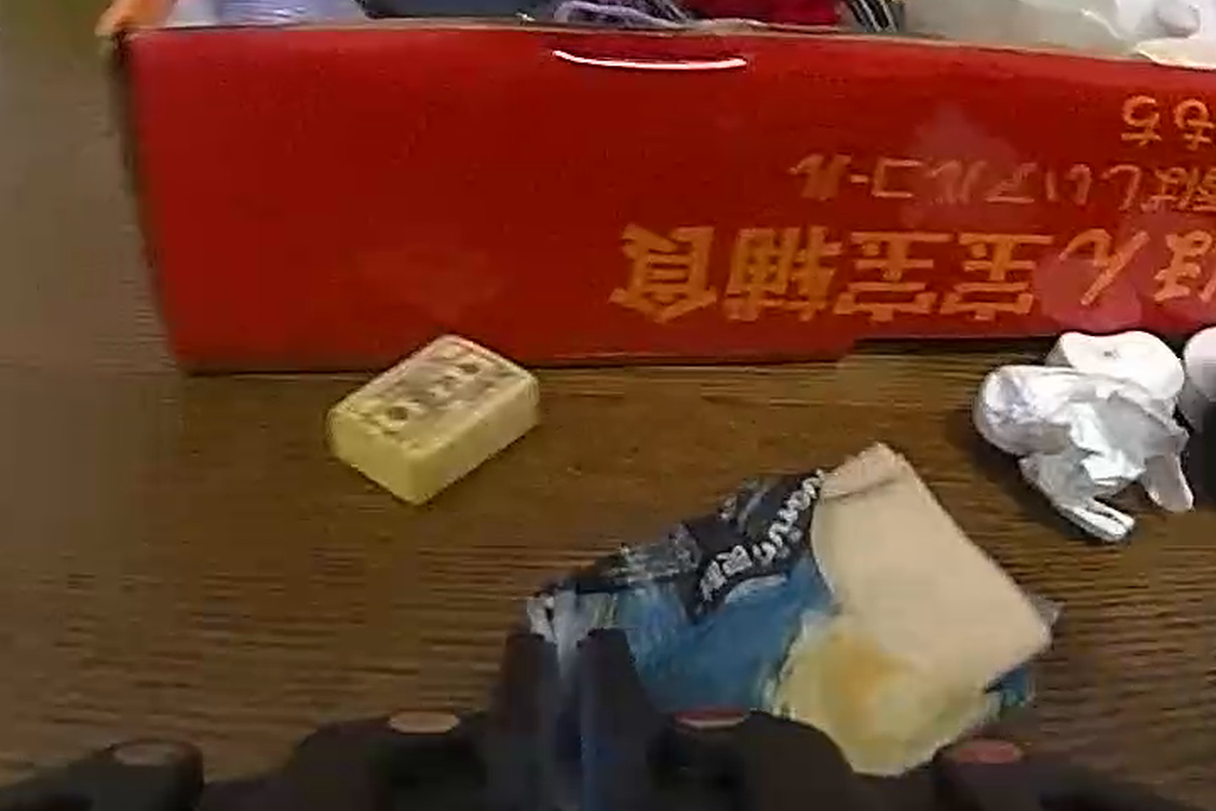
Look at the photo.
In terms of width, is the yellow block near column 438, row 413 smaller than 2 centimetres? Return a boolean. false
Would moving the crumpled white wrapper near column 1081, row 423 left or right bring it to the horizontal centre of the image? left
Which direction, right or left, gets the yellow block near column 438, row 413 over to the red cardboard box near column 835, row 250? right
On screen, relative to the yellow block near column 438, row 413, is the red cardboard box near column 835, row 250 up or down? up
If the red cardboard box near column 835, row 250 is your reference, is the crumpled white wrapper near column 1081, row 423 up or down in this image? down
